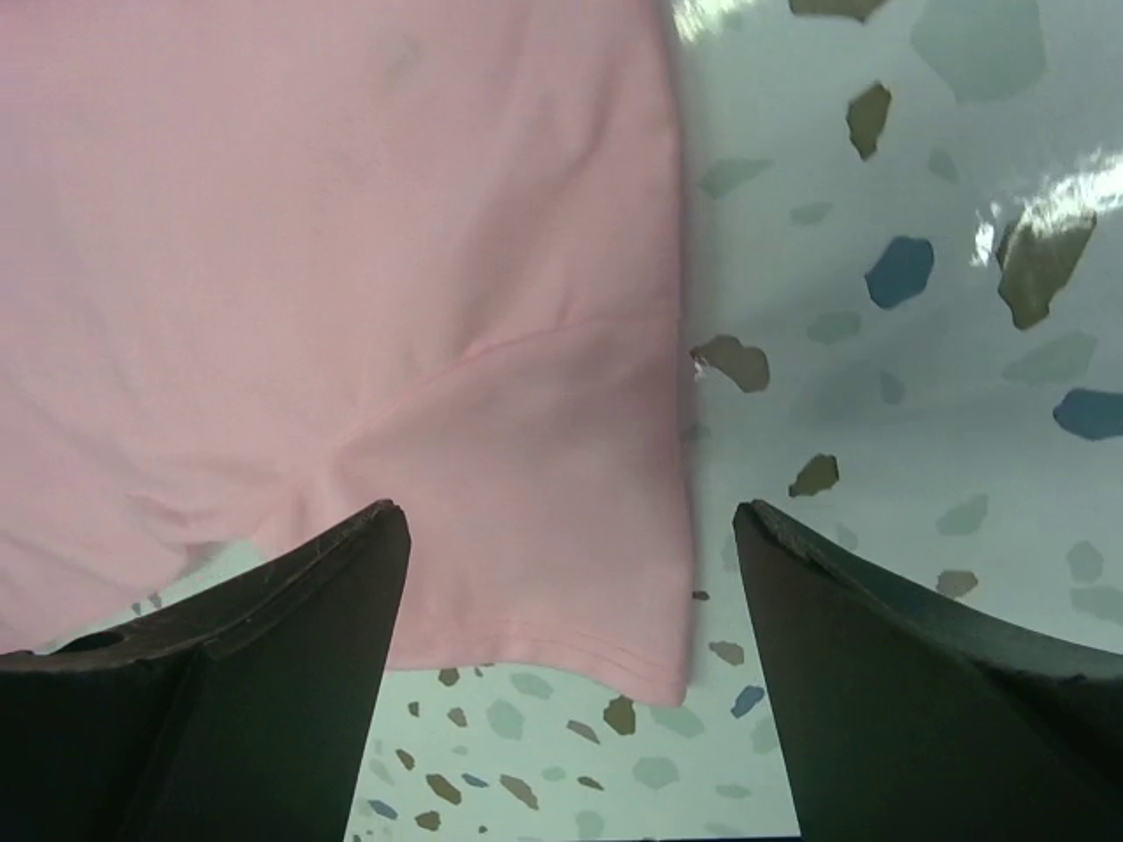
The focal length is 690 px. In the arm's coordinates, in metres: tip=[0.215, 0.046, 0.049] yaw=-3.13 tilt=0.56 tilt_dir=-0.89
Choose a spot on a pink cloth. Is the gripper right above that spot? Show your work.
Pink cloth: at (341, 253)
Where the gripper would land: (628, 434)
Offset right in the picture ≈ -0.085 m
Offset up in the picture ≈ 0.042 m
Picture right, in the arm's axes = (cos(yaw), sin(yaw)) = (cos(-3.13), sin(-3.13)) = (-1.000, -0.012)
Picture up, in the arm's axes = (-sin(yaw), cos(yaw)) = (0.012, -1.000)
Move = offset right × picture right + offset up × picture up = -0.085 × (-1.000, -0.012) + 0.042 × (0.012, -1.000) = (0.086, -0.041) m
New position = tip + move = (0.215, 0.046) + (0.086, -0.041) = (0.301, 0.005) m
Length of the move = √(0.086² + (-0.041)²) = 0.095 m
Lined up (within 0.02 m)? 0.095 ≥ 0.02, so no
